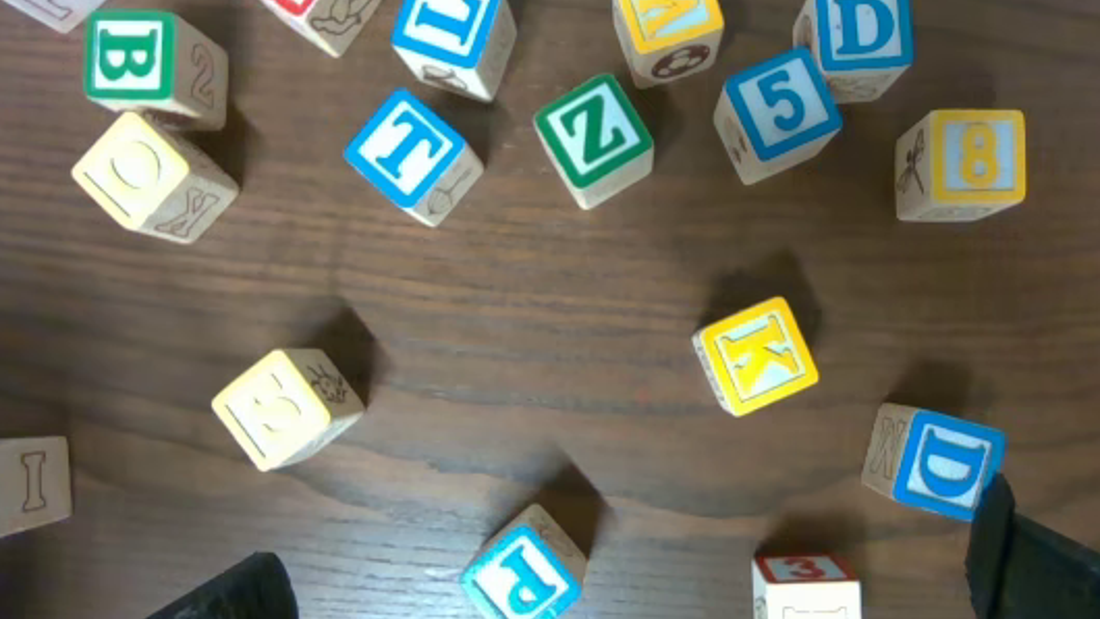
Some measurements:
> After a quarter turn to the left, which edge would the cube at column 777, row 113 be closer to, the bottom or top?
Top.
> Suppose a fan blew on the cube at column 777, row 113 from the side that faces away from the centre of the picture. Which way would it get pushed, right or left?
Left.
